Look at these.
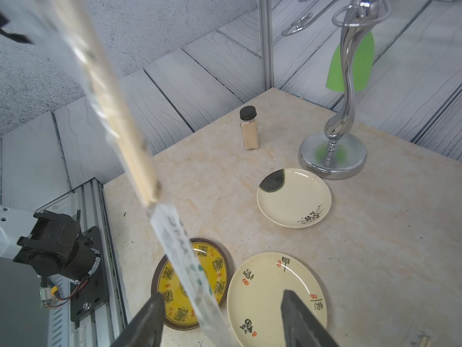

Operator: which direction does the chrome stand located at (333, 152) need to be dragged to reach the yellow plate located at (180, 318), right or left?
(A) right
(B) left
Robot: (B) left
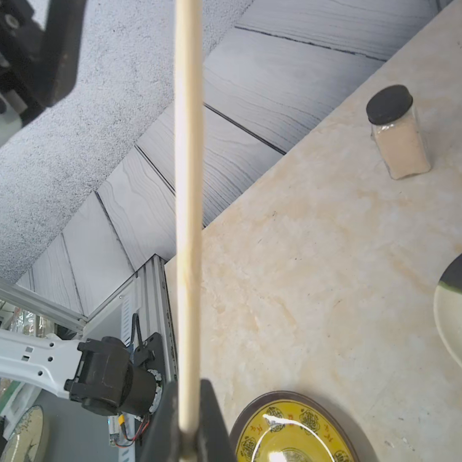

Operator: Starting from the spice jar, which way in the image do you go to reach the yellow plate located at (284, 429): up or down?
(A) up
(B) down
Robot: (B) down
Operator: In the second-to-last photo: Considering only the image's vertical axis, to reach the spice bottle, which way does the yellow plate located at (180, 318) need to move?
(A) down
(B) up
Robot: (B) up
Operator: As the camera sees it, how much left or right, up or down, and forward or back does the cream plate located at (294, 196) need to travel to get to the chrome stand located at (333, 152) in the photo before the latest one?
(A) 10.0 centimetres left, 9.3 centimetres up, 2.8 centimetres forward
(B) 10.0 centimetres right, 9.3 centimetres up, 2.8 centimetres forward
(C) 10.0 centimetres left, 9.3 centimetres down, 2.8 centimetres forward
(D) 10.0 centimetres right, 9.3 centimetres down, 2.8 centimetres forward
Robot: (B) 10.0 centimetres right, 9.3 centimetres up, 2.8 centimetres forward
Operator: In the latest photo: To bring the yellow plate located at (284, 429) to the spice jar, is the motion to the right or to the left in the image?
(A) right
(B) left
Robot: (A) right
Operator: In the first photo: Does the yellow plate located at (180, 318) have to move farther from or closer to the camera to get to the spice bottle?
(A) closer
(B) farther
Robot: (B) farther
